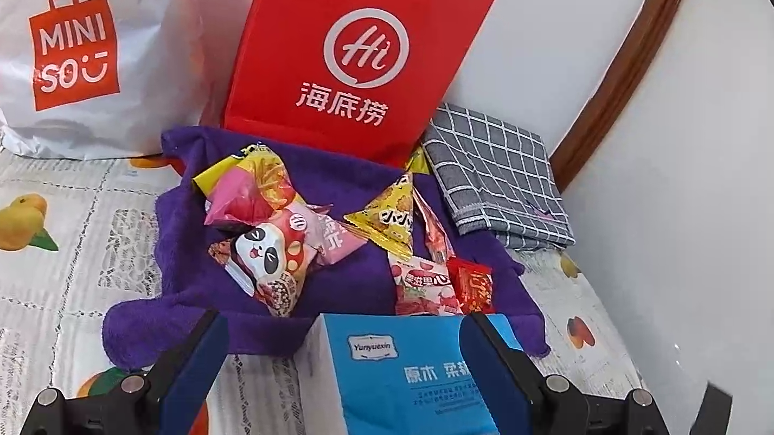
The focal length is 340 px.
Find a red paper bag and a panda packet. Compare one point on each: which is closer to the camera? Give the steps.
Red paper bag: pixel (360, 28), depth ≈ 26.8 cm
Panda packet: pixel (270, 261), depth ≈ 20.4 cm
Depths: 20.4 < 26.8
Closer to the camera: panda packet
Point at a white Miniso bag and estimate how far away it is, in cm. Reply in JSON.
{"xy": [89, 50], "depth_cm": 18.0}
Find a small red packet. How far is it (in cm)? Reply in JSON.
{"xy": [472, 280], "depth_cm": 30.1}
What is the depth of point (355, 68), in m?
0.297
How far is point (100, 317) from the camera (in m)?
0.164
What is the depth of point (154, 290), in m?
0.197
